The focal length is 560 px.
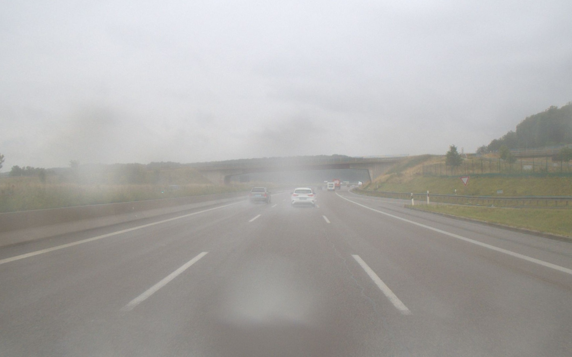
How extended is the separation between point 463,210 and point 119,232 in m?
24.8

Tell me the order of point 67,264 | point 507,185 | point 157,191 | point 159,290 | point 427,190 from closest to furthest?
point 159,290, point 67,264, point 157,191, point 427,190, point 507,185

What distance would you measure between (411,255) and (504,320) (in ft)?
21.0

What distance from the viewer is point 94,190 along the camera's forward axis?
22262 mm

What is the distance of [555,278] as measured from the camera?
9.61m

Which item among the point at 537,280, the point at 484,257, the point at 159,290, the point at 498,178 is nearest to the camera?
the point at 159,290

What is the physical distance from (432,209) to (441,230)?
1701 centimetres

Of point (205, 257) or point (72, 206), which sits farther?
point (72, 206)

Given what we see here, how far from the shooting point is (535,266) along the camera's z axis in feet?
36.2

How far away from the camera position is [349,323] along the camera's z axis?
6.32 meters

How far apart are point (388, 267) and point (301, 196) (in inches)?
1192

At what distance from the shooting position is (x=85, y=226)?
62.0ft

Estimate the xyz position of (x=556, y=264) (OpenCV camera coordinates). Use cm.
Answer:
(555, 168, 1136)

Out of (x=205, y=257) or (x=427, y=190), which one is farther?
(x=427, y=190)

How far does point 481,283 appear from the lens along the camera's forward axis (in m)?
9.15

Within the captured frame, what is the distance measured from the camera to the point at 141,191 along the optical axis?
91.0 feet

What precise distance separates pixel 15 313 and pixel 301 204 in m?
34.3

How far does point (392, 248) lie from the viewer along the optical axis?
1429cm

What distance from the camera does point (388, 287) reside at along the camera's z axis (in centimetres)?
853

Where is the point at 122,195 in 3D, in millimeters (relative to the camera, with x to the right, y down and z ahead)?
(-7083, 693, 24675)

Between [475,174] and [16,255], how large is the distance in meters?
55.3

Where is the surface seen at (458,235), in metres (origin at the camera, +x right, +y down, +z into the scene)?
(5.70, 1.78, 18.37)

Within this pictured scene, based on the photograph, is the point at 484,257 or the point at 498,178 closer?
the point at 484,257
